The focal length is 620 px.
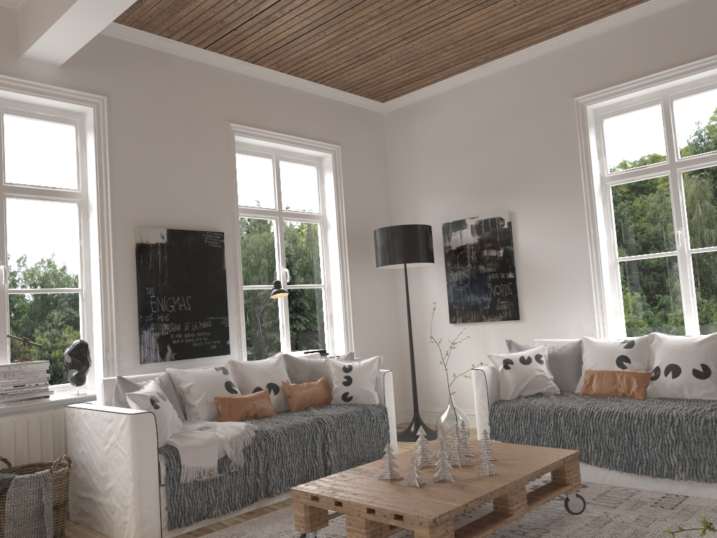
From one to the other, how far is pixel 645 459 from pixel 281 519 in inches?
76.4

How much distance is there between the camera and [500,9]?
4330 millimetres

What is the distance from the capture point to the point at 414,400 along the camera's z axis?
522 centimetres

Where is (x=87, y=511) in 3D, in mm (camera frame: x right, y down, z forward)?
(-1459, 1308, 3348)

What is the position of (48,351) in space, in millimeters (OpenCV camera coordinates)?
(-1943, 516, 3895)

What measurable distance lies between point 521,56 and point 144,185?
10.3ft

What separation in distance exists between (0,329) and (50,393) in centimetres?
49

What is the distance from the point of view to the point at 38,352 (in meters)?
3.85

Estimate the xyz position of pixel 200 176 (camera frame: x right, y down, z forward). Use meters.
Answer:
(-1.17, -0.68, 4.58)

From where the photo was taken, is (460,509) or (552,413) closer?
(460,509)

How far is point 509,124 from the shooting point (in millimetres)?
5198

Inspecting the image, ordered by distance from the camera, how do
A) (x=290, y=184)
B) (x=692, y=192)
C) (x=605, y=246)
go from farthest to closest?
(x=290, y=184)
(x=605, y=246)
(x=692, y=192)

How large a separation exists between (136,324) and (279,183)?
1831 millimetres

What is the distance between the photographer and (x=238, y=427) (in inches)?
136

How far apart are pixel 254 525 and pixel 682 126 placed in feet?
12.8

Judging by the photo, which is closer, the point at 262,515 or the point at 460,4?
the point at 262,515

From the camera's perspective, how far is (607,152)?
483 cm

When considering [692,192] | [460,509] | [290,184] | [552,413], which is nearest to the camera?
[460,509]

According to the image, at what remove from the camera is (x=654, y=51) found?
4398mm

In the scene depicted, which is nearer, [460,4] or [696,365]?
[696,365]

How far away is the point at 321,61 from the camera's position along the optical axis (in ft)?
16.4

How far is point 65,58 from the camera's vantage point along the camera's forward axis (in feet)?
12.4

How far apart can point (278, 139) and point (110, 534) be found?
3.22 metres
